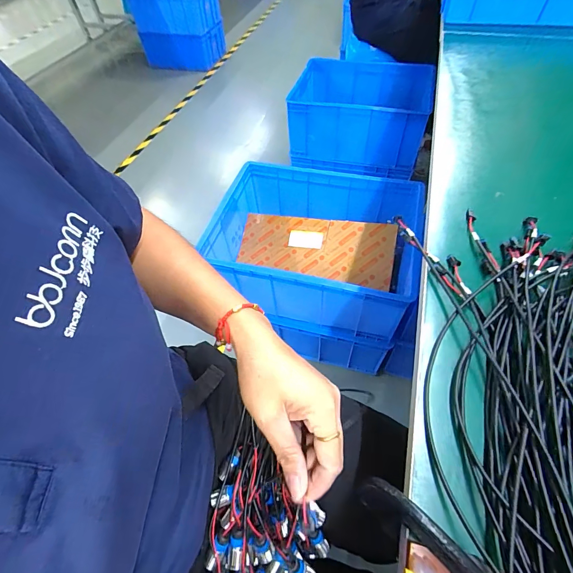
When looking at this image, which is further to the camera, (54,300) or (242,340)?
(242,340)

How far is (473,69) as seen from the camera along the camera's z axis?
66.4 cm

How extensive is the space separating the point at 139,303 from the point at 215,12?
2.71m

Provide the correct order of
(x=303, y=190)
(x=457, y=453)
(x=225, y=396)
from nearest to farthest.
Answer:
(x=457, y=453)
(x=225, y=396)
(x=303, y=190)

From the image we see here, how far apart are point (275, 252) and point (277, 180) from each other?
9.02 inches

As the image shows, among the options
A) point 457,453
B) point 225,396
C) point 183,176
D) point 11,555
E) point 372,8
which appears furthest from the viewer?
point 183,176

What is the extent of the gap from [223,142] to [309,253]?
1.59 meters

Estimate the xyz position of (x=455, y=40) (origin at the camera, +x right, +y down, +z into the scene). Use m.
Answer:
(0.403, -0.588, 0.783)

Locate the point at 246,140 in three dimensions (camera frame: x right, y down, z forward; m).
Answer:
(-0.266, -0.971, 2.176)

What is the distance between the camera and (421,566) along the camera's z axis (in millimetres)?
220

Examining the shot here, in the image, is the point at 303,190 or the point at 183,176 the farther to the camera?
the point at 183,176

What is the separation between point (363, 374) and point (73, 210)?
99.0cm

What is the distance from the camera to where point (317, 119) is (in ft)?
4.14

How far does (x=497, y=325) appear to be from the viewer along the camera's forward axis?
32.3 cm

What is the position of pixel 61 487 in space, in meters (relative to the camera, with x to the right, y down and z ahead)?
(-0.111, 0.099, 0.162)

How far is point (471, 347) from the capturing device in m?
0.32

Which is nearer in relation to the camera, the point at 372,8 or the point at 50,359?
the point at 50,359

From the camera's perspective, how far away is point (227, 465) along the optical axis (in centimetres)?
38.0

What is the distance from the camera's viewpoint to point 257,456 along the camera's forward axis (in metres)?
0.36

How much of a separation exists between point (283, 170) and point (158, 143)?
1570mm

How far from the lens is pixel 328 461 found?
0.805 ft

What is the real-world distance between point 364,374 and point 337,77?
1.27 m

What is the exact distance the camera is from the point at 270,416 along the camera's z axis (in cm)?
25.6
